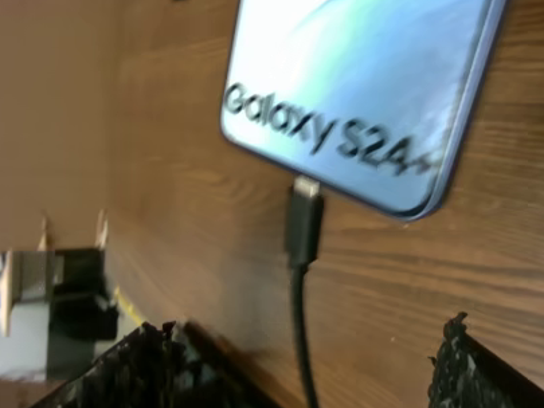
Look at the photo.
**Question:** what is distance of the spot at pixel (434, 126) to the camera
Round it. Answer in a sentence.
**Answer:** The camera is separated from the spot at pixel (434, 126) by 9 cm.

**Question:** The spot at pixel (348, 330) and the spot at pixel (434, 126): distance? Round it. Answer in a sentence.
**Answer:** Going straight from the spot at pixel (348, 330) to the spot at pixel (434, 126) covers 29 cm.

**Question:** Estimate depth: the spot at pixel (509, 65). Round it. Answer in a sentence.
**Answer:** Seen from the camera, the spot at pixel (509, 65) lies at a depth of 24 cm.

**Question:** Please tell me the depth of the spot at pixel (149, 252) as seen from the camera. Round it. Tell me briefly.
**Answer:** The depth of the spot at pixel (149, 252) is 71 cm.

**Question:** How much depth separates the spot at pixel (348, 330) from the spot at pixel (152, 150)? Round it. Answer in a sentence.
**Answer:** With the spot at pixel (348, 330) set to zero depth, the spot at pixel (152, 150) sits at 35 cm.

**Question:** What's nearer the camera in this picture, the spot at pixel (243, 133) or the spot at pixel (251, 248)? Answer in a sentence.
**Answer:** In this photo, of the spot at pixel (243, 133) and the spot at pixel (251, 248), the one closer to the camera is the spot at pixel (243, 133).

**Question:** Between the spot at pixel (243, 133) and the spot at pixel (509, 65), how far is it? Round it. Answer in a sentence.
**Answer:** From the spot at pixel (509, 65) to the spot at pixel (243, 133) it is 20 cm.

